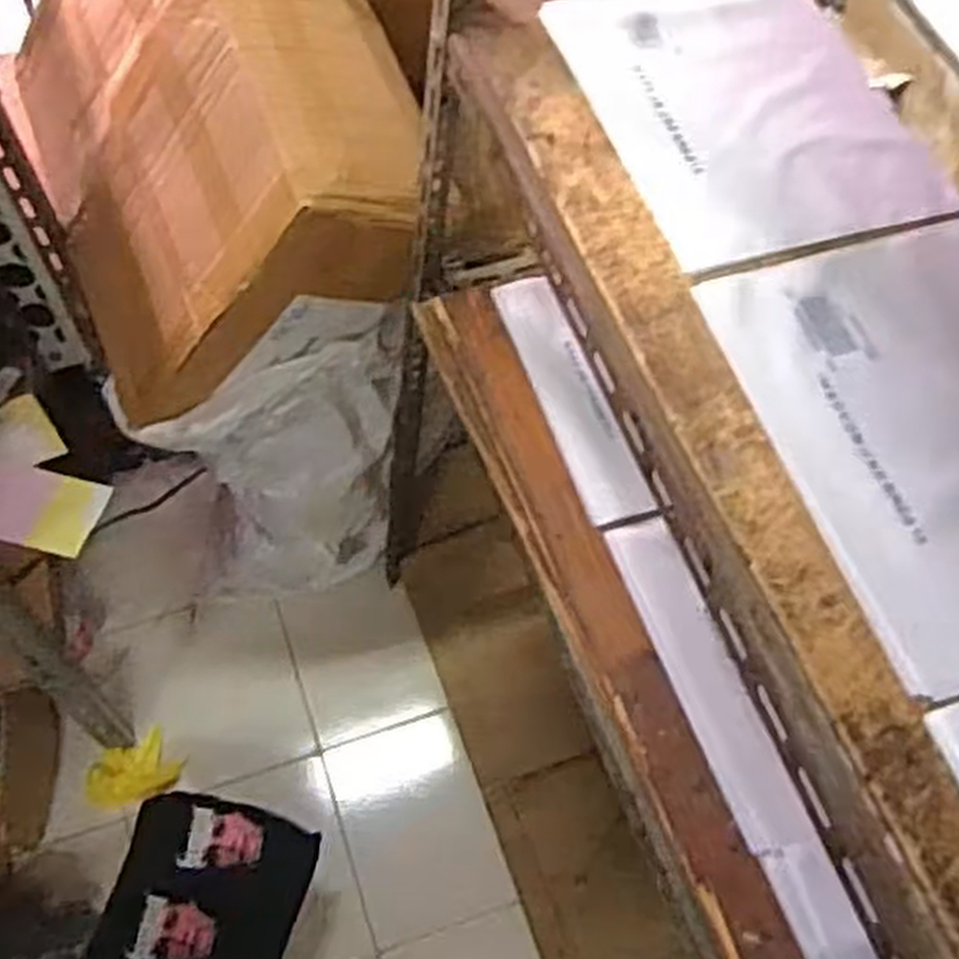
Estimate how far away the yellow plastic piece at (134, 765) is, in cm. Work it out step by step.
Edge pixels: (92, 804), (180, 760)
Physical size ≈ 14.8 cm
Apparent size = √((180 − 92)² + (804 − 760)²) = 98 px
Focal length ≈ 1020 px
Depth = focal length × physical size ÷ apparent size = 1020 × 14.8 ÷ 98 = 154.0 cm
